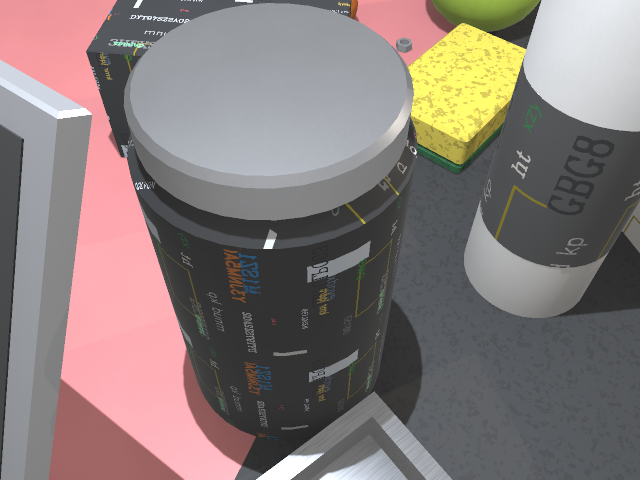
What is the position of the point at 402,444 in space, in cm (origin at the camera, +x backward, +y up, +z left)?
(-23.5, -7.7, -3.1)

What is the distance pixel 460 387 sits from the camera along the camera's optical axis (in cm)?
27.1

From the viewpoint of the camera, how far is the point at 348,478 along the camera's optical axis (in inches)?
9.60

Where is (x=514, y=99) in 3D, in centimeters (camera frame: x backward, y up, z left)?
(-23.4, 5.2, -7.3)

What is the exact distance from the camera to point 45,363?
0.148 metres

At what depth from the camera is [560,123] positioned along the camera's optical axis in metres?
0.212

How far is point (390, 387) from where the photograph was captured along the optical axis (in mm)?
271

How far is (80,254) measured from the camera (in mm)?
316

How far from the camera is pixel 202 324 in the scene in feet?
0.636

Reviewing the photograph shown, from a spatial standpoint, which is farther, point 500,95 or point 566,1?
point 500,95

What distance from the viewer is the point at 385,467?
9.71 inches

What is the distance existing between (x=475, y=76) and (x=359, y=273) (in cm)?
23.1

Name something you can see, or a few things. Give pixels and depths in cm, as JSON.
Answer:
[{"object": "jar", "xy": [275, 204], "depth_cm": 14.5}]

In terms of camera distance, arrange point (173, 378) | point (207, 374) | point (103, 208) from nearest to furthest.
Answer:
point (207, 374), point (173, 378), point (103, 208)

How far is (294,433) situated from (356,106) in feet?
0.465

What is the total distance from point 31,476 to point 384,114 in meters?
0.131

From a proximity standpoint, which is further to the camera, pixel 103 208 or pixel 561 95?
pixel 103 208

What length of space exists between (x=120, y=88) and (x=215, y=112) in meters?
0.188
